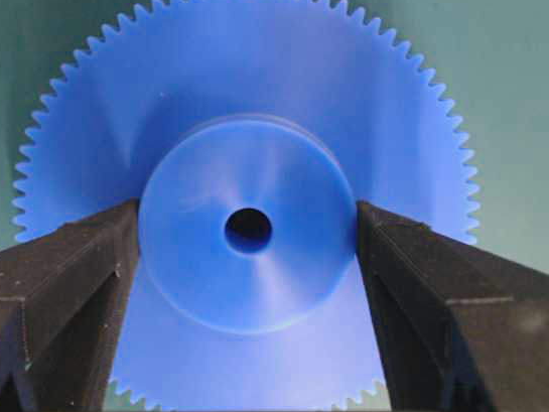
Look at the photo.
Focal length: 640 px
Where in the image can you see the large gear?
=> (246, 86)
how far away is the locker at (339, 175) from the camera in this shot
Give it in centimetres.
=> No locker in this image.
